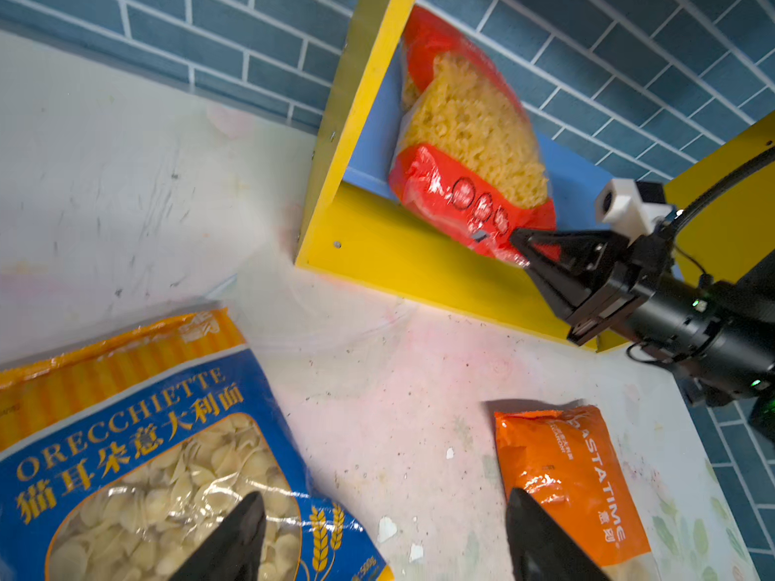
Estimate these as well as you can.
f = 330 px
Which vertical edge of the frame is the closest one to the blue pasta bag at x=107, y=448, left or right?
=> left
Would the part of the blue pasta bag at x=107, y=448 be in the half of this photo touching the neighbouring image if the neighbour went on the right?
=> no
